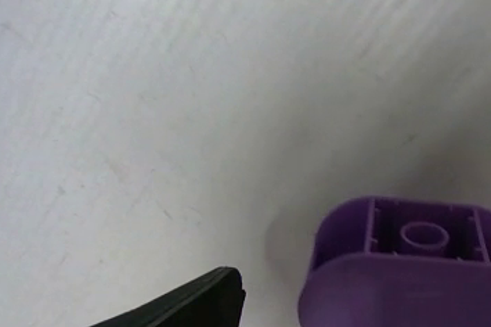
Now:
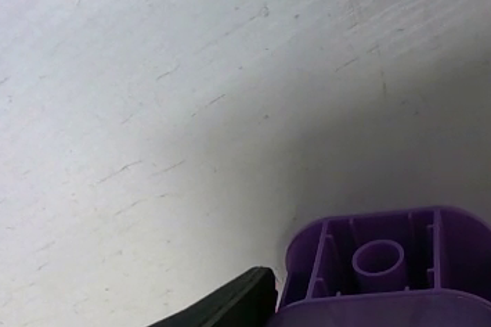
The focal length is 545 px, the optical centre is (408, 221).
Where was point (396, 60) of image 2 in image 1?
[164, 190]
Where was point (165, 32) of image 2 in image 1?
[9, 226]
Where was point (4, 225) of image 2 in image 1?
out of view
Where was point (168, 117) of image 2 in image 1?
[39, 283]
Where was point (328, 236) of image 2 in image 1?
moved
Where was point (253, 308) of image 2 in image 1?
on the gripper
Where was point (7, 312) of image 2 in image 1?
out of view
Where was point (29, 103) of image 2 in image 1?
out of view
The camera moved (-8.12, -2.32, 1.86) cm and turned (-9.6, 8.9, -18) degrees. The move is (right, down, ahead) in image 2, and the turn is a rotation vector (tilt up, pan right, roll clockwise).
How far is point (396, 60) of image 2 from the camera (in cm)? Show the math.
Match in image 1: (164, 190)
Lens distortion: small
Corrected for the turn = (164, 190) rotated by (9.6, -8.9, 18) degrees = (84, -8)
Disparity in x = 84 - 396 = -312 px
Pixels from centre = 84 - 408 = -324 px
Depth = (focal length * move right - pixels from centre * move ahead) / disparity = (545 * (-8.12) - (-324) * 1.86) / (-312) = (-4425.4 - (-602.64)) / (-312) = -3822.76 / (-312) = 12.3 cm
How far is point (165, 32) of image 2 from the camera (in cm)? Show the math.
Match in image 1: (9, 226)
Lens distortion: too large to triangulate
Depth by eye ~ 11.9 cm
